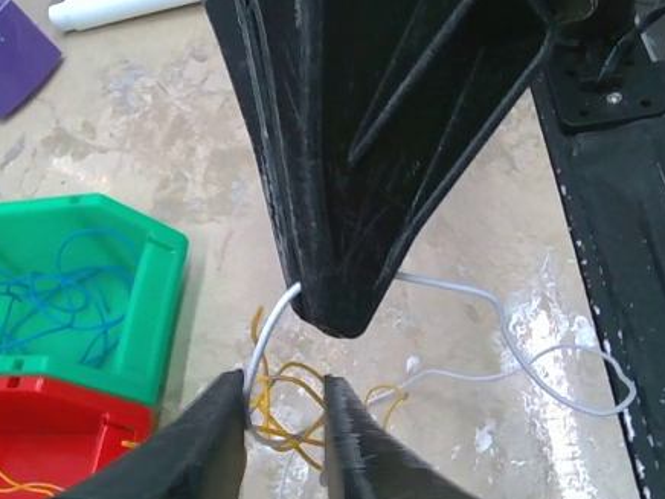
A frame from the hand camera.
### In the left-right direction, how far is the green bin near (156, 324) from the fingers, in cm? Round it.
Around 9 centimetres left.

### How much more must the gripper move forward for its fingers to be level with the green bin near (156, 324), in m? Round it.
0.15 metres from the fingertips.

